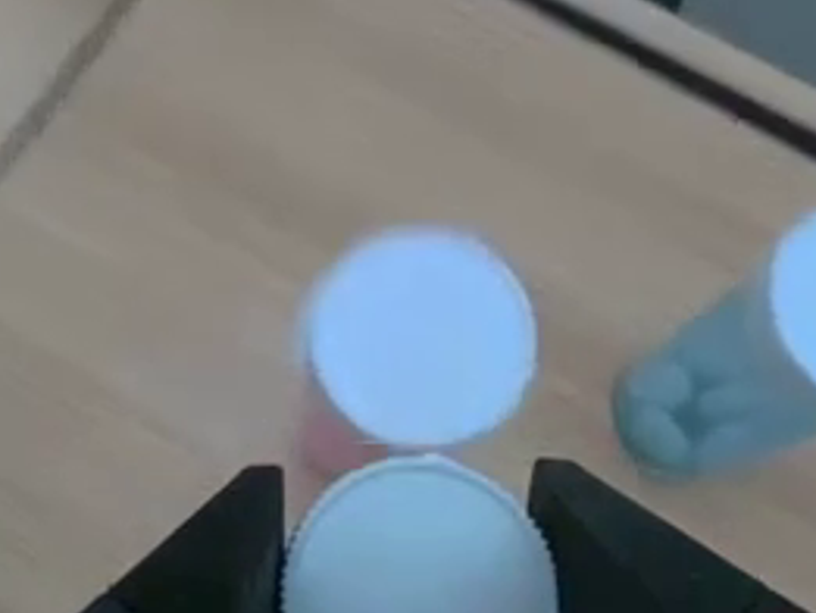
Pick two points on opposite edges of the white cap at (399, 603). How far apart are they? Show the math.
Real size: about 2.5 cm
Endpoints: (282, 603), (554, 603)
Size in pixels = 554 - 282 = 272 px
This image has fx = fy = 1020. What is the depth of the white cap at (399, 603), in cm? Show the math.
Distance = focal length * real size / size in pixels = 1020 * 2.5 / 272 = 9.4 cm
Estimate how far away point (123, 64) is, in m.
0.194
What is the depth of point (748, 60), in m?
0.243
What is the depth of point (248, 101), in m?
0.192
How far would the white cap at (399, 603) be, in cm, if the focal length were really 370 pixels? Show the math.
Distance = focal length * real size / size in pixels = 370 * 2.5 / 272 = 3.4 cm
